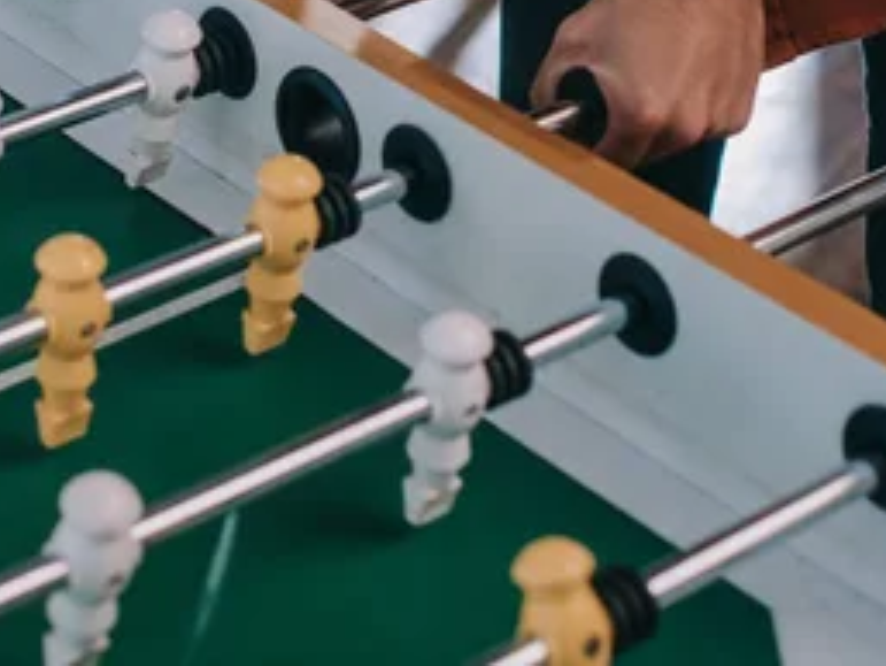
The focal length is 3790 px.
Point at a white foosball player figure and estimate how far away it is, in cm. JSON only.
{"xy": [449, 412], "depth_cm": 184.1}
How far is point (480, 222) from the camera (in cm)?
200.5
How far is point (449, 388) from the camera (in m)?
1.836
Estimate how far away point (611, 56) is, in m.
2.101
